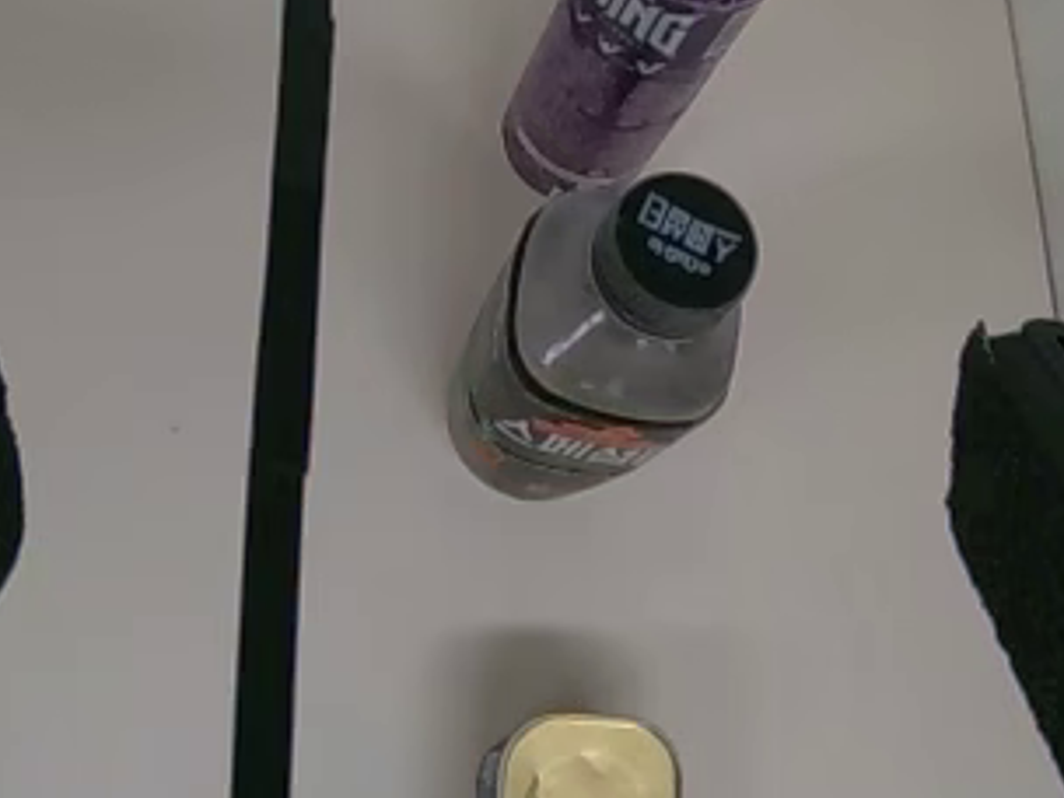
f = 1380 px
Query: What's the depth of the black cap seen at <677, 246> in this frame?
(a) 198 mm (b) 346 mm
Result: b
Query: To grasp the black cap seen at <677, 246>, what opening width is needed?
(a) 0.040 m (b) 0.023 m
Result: a
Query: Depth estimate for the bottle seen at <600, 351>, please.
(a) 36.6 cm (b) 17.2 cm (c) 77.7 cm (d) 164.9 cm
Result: a
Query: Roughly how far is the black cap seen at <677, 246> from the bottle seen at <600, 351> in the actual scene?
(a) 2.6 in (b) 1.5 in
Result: b
